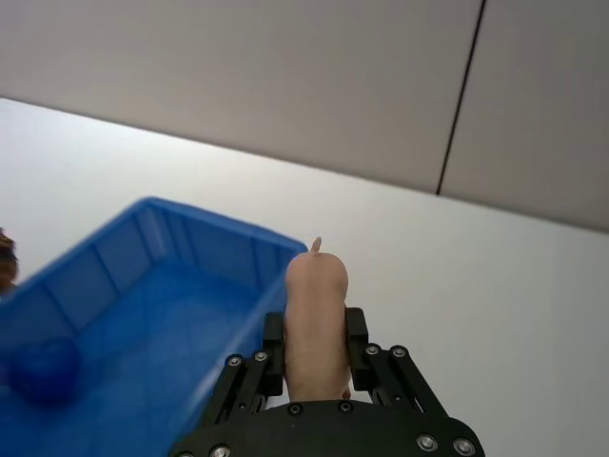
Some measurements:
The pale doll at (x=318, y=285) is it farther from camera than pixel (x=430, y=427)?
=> yep
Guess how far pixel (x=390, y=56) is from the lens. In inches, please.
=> around 16.1 inches
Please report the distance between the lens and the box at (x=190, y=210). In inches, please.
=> around 13.4 inches
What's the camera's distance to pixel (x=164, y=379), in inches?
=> around 11.3 inches
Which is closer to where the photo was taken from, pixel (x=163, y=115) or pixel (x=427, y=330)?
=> pixel (x=427, y=330)
